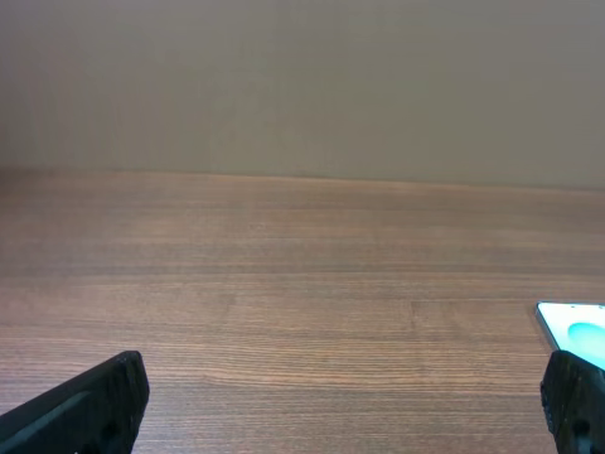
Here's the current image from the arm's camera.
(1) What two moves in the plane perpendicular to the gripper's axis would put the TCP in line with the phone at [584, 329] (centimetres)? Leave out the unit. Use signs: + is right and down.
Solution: (+20.5, +16.2)
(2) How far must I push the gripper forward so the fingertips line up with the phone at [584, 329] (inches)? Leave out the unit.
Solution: 8.2
